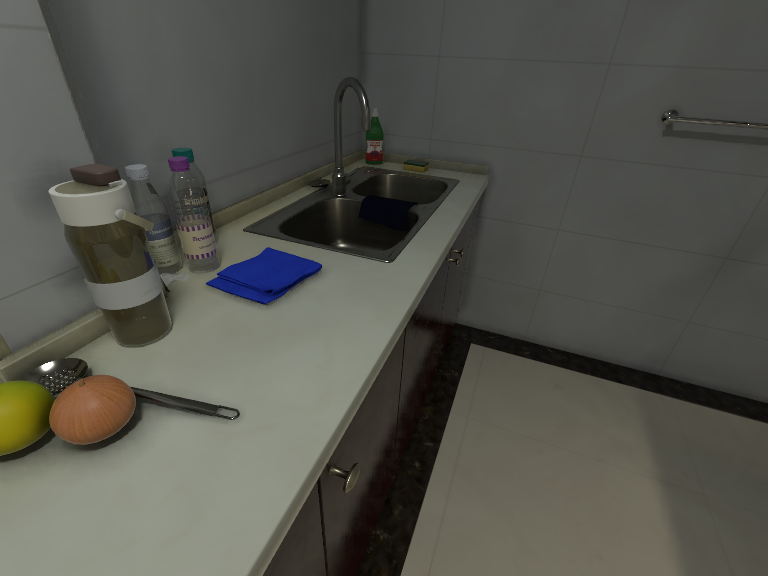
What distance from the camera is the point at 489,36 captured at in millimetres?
1353

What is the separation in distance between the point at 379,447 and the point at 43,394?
609 mm

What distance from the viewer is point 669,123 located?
4.191ft

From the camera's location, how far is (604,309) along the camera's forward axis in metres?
1.678

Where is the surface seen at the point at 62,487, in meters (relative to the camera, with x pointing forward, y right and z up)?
(0.399, -0.346, -0.215)

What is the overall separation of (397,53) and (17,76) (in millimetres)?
1338

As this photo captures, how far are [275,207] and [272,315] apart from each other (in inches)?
22.60

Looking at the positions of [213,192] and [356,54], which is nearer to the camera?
[213,192]

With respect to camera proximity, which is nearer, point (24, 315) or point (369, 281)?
point (24, 315)

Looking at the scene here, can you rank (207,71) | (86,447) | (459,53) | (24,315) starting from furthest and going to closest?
(459,53) > (207,71) > (24,315) > (86,447)

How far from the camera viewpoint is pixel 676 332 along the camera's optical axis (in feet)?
5.280

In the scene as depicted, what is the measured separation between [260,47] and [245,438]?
1.023 m

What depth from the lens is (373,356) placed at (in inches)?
23.37

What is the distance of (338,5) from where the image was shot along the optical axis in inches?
51.57

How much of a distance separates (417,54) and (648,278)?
4.313ft

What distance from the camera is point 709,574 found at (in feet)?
3.450

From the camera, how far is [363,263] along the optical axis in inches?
33.84

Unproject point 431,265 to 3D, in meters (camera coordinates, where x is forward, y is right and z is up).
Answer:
(0.865, 0.111, 0.052)

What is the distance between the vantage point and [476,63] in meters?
1.408

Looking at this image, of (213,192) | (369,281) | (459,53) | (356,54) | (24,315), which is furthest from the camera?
(356,54)

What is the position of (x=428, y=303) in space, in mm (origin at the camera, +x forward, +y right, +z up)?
(1009, 121, -42)

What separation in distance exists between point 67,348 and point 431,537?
1.050 metres

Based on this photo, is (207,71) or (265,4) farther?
(265,4)
